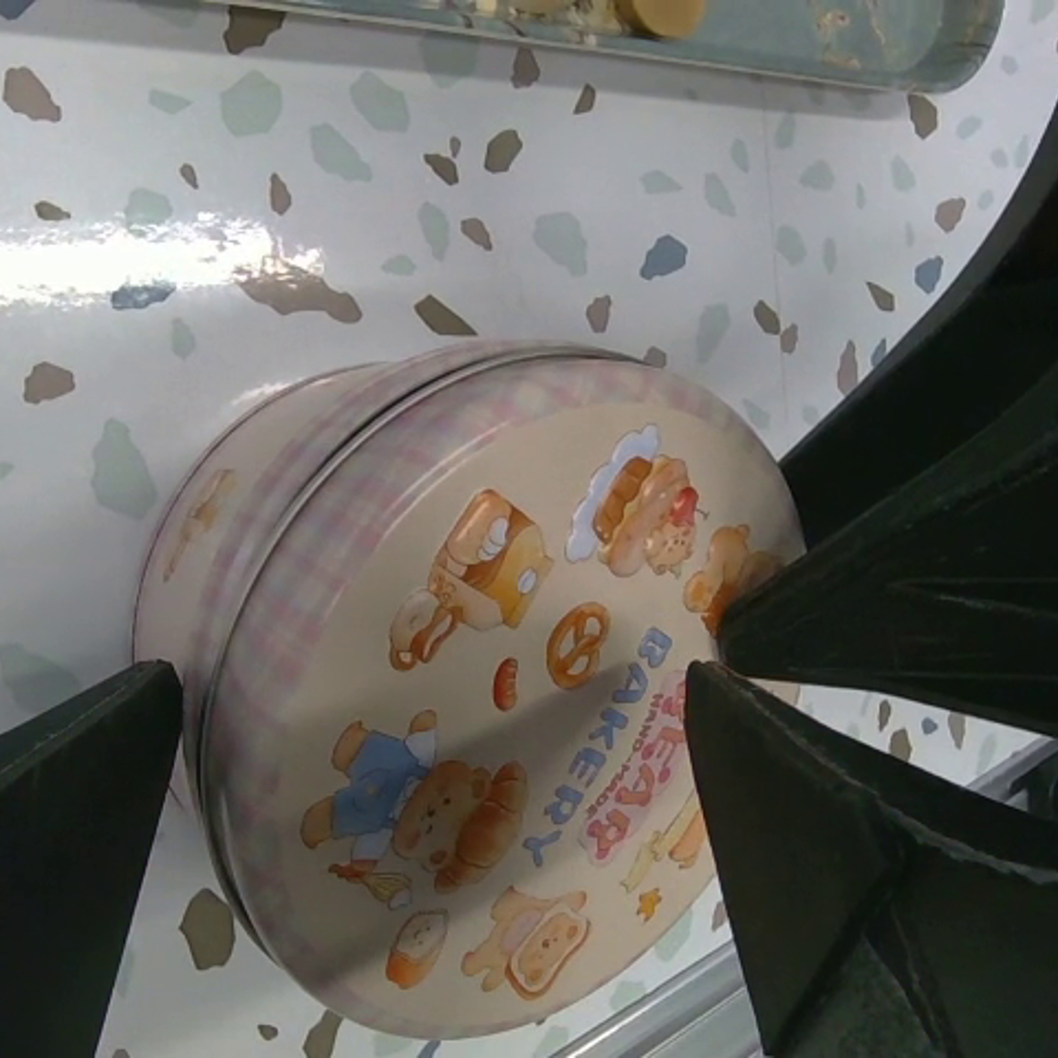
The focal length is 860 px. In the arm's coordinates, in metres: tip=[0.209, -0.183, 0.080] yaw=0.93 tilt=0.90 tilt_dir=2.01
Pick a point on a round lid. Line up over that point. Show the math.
Round lid: at (452, 810)
Going straight down, the gripper lands at: (431, 677)
Offset right in the picture ≈ 0.002 m
Offset up in the picture ≈ -0.022 m
Picture right, in the arm's axes = (cos(yaw), sin(yaw)) = (cos(0.93), sin(0.93)) = (0.598, 0.802)
Picture up, in the arm's axes = (-sin(yaw), cos(yaw)) = (-0.802, 0.598)
Move = offset right × picture right + offset up × picture up = 0.002 × (0.598, 0.802) + (-0.022) × (-0.802, 0.598) = (0.019, -0.012) m
Goal = tip + move = (0.209, -0.183) + (0.019, -0.012) = (0.228, -0.195) m
Length of the move = √(0.019² + (-0.012)²) = 0.022 m
Lined up before moving (within 0.02 m)? 0.022 ≥ 0.02, so no
